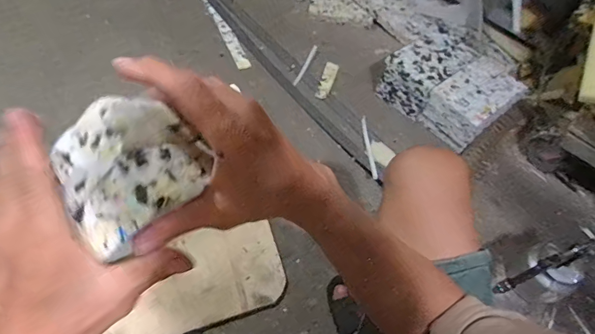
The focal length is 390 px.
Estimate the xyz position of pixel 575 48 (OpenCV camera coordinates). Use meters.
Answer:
(0.730, -0.310, 0.997)

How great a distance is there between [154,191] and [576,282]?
84.3cm

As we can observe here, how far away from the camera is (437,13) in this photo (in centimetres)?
125.6

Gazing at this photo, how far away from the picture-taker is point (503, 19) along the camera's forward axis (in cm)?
113.6

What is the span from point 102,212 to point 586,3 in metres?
1.077

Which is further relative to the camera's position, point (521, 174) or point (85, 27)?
point (85, 27)

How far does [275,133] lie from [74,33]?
4.235 ft

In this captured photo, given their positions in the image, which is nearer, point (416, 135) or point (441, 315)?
point (441, 315)

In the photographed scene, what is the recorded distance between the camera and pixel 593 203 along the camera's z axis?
944 millimetres

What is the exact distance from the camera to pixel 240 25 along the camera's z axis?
1.254 metres

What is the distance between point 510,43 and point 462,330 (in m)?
1.103

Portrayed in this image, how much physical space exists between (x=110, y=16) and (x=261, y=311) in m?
1.111

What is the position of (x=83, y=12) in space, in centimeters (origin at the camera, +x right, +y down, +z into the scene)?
(-71.2, -51.3, 131.7)

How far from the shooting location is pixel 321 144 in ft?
3.336

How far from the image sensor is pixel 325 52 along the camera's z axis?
1191mm

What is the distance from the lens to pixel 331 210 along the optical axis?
0.293 metres

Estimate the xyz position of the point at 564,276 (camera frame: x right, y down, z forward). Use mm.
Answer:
(520, 215, 736)

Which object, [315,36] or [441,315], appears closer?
[441,315]

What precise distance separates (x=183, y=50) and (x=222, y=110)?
108.7 centimetres

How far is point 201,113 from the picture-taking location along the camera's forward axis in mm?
226

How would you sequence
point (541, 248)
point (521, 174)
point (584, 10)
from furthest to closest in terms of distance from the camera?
point (521, 174) → point (584, 10) → point (541, 248)

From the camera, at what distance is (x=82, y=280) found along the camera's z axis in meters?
0.248

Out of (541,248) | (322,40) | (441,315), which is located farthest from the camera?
(322,40)
